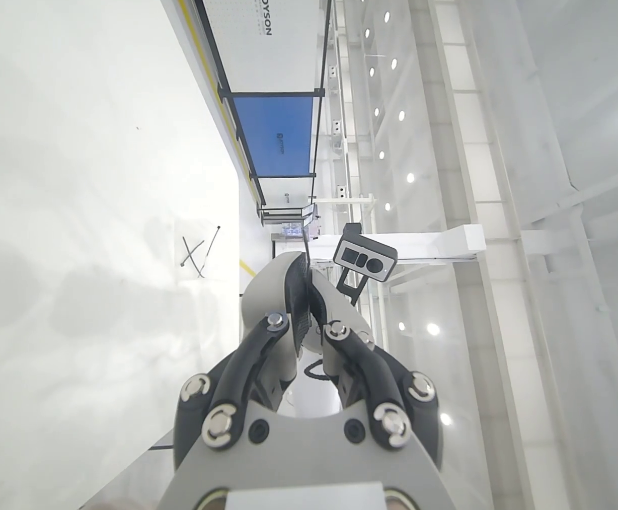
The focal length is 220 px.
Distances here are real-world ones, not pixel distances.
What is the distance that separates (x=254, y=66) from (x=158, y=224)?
1697mm

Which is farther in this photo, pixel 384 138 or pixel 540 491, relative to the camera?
pixel 384 138

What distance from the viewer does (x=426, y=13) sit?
9.957 feet

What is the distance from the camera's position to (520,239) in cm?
219.2

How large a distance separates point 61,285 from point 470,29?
4.15 meters

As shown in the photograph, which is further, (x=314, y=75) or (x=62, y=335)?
(x=314, y=75)

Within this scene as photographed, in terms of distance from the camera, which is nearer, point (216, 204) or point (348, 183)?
point (216, 204)

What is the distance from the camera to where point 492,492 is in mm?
2147

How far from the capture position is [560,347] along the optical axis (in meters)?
1.93

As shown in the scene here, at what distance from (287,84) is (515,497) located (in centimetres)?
400.5

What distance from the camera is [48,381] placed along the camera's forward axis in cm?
15.5

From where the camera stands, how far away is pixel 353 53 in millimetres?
4341

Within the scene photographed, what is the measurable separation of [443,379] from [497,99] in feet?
10.22

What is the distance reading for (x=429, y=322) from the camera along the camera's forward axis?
302.5 cm

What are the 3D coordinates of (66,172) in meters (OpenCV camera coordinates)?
(-0.194, -0.066, 0.169)

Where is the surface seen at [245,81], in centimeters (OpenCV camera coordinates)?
(-45.7, -123.2, 156.2)

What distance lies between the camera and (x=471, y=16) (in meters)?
2.66
